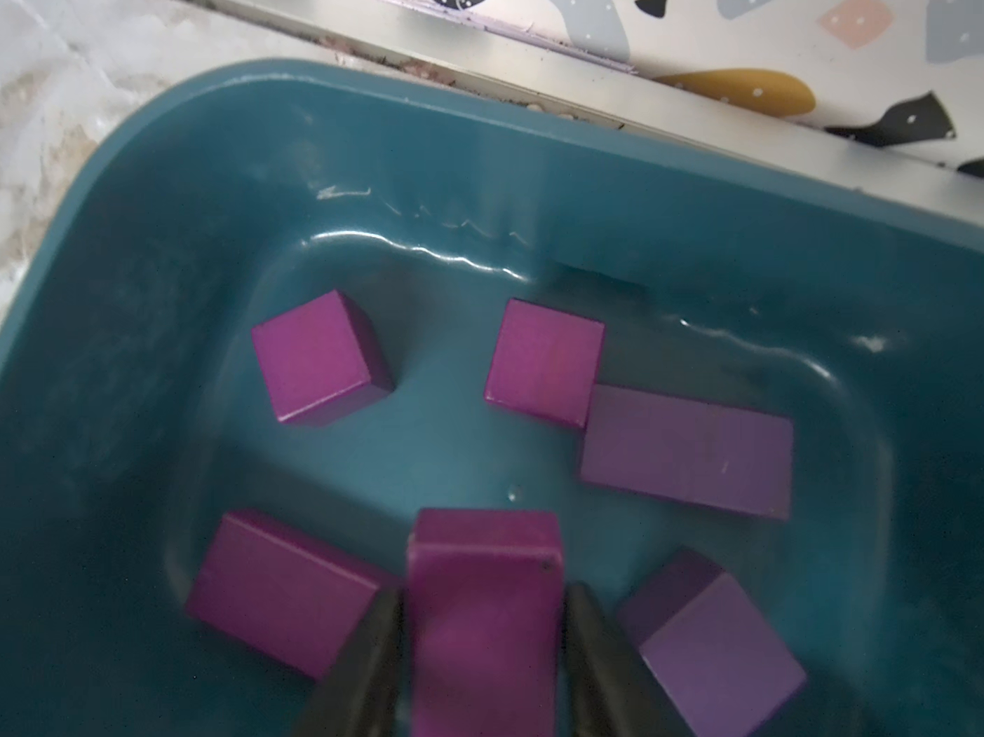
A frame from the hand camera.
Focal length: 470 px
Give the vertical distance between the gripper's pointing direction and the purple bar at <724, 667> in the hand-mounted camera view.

Down by 3.3 cm.

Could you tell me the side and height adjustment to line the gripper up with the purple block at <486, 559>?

Left by 0.0 cm and up by 1.9 cm.

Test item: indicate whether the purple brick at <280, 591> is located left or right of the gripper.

Left.

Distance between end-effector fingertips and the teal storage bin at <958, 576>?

About 12.6 cm.

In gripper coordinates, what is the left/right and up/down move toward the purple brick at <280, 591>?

Left by 6.0 cm and down by 3.4 cm.

